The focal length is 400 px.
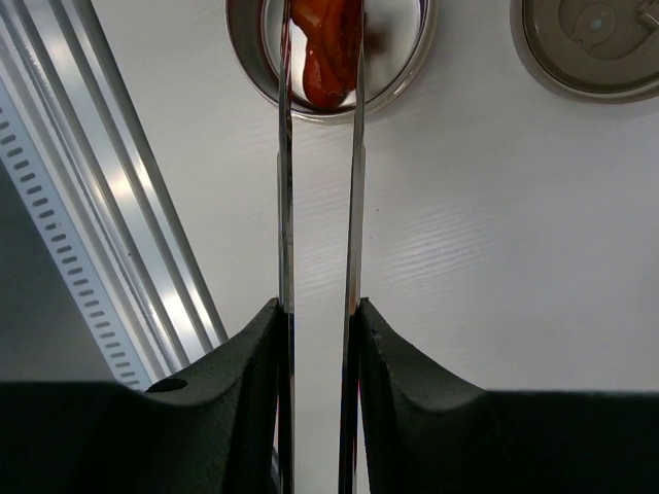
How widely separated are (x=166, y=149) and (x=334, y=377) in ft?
0.75

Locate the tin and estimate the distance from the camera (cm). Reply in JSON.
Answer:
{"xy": [427, 42], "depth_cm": 20.8}

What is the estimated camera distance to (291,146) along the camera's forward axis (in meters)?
0.28

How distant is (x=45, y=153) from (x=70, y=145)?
0.03m

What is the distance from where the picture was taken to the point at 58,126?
32.0cm

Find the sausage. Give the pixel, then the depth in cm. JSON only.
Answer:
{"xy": [327, 53], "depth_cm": 22.8}

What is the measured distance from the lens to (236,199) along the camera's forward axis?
30.8 cm

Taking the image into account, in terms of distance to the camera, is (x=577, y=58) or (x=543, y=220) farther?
(x=543, y=220)

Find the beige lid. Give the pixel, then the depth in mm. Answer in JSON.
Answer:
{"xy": [597, 42], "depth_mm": 225}

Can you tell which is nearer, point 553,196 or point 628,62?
point 628,62

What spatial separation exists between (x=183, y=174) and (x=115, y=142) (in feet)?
0.20

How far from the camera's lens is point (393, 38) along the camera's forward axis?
243 mm

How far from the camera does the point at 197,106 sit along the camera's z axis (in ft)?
0.96

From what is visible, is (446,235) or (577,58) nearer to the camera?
(577,58)

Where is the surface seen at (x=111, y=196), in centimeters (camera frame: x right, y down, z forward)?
(-18.0, -4.5, 33.1)

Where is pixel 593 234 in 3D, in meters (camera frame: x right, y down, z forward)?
(0.174, -0.011, 0.263)

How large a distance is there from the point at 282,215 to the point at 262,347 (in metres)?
0.21

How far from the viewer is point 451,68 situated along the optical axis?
0.25m

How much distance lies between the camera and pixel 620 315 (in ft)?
0.91

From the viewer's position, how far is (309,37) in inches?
8.97

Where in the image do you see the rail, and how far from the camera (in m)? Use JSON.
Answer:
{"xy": [135, 206], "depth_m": 0.328}
